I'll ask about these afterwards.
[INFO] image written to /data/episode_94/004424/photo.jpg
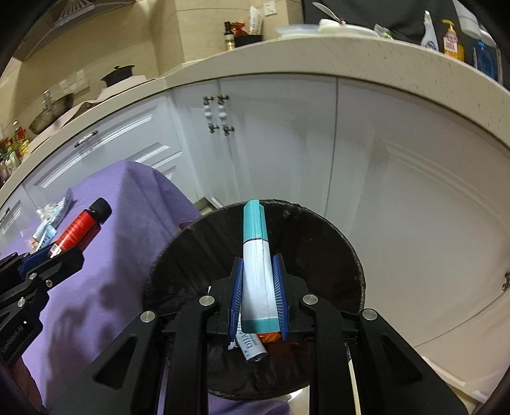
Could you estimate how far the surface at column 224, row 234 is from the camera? Approximately 0.316 m.
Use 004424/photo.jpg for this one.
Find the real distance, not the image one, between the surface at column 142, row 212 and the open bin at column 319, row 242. Approximately 0.308 m.
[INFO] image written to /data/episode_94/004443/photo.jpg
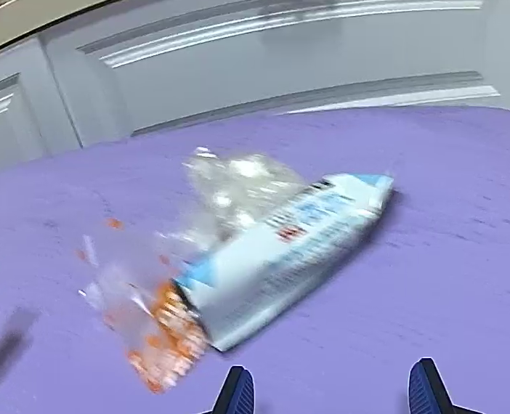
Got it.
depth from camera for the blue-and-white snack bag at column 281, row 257 Approximately 0.174 m.
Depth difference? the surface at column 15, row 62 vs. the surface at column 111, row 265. Approximately 0.433 m.
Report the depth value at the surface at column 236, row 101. Approximately 0.690 m.
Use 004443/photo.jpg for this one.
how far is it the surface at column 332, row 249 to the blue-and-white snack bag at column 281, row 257 Approximately 0.024 m.
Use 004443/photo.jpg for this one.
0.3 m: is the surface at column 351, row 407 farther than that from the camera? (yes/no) No.
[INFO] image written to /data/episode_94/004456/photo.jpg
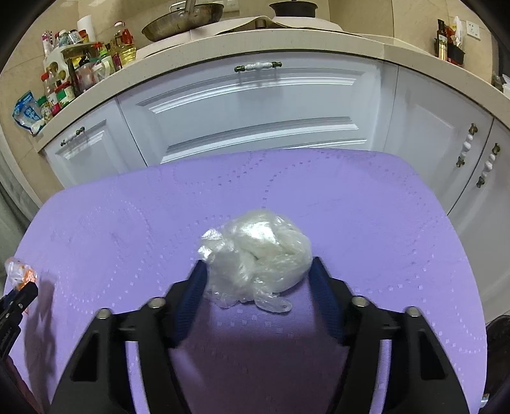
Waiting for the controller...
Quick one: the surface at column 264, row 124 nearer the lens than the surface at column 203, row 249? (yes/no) No.
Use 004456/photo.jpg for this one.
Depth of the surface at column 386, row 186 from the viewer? Approximately 0.167 m.
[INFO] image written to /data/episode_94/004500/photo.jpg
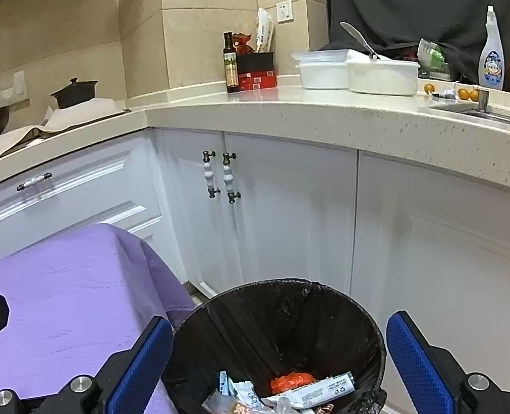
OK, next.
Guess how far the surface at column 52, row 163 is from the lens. Approximately 0.768 m.
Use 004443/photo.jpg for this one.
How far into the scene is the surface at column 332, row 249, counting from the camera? Approximately 0.184 m.
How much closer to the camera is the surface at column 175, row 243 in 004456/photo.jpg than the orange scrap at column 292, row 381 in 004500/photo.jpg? 0.258 m.
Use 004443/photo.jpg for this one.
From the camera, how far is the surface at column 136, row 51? Approximately 0.640 m.
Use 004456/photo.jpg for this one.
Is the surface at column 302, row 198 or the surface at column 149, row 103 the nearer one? The surface at column 302, row 198.
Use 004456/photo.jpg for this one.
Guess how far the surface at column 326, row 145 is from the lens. Approximately 0.619 m.
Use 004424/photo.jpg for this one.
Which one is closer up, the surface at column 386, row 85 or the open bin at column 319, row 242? The surface at column 386, row 85.
